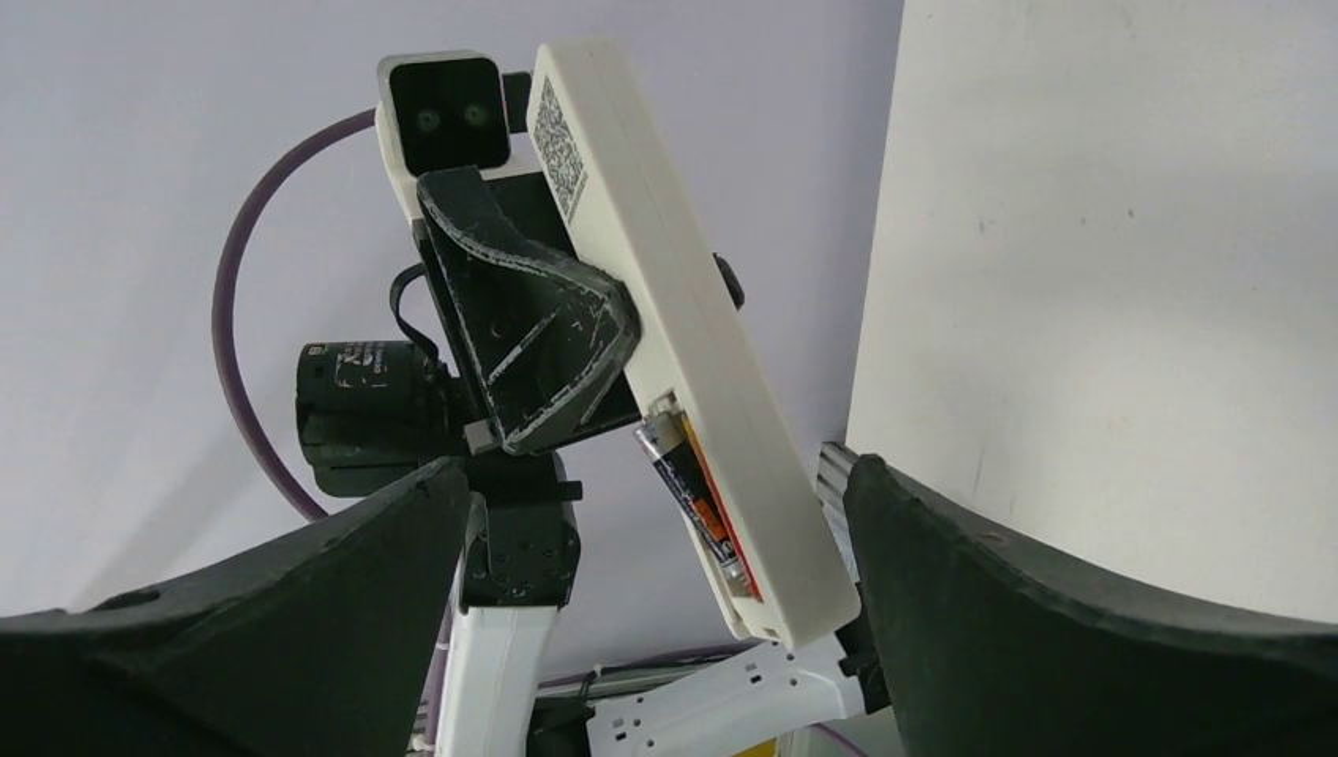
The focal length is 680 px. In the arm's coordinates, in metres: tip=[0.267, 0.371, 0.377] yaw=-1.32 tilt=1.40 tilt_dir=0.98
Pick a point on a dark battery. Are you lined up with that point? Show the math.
Dark battery: at (661, 437)
Spot straight below the gripper: (701, 464)
Offset right in the picture ≈ -0.014 m
Offset up in the picture ≈ 0.003 m
Picture right, in the arm's axes = (cos(yaw), sin(yaw)) = (cos(-1.32), sin(-1.32)) = (0.248, -0.969)
Picture up, in the arm's axes = (-sin(yaw), cos(yaw)) = (0.969, 0.248)
Move = offset right × picture right + offset up × picture up = -0.014 × (0.248, -0.969) + 0.003 × (0.969, 0.248) = (-0.001, 0.014) m
Goal = tip + move = (0.267, 0.371) + (-0.001, 0.014) = (0.266, 0.385) m
Length of the move = √((-0.001)² + 0.014²) = 0.014 m
Lined up (within 0.02 m)? 0.014 < 0.02, so yes
